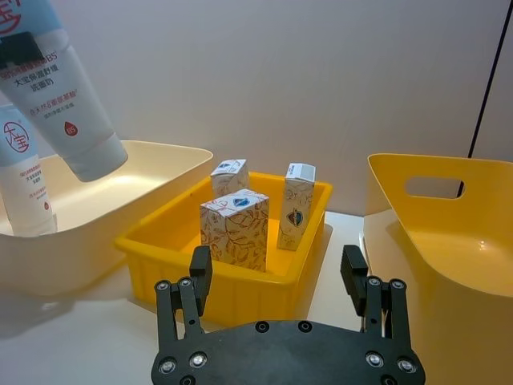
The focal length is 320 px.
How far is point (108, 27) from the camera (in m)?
0.56
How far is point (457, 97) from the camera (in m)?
0.41
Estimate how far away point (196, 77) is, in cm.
53.1
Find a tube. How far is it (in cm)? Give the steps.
Pixel: (50, 88)
Endpoints: (16, 105), (84, 72)
Size in the image = √((84 − 16)² + (105 − 72)²) = 76 px
Physical size ≈ 5.6 cm
Depth = focal length × physical size / size in the image = 320 × 5.6 / 76 = 23.6 cm
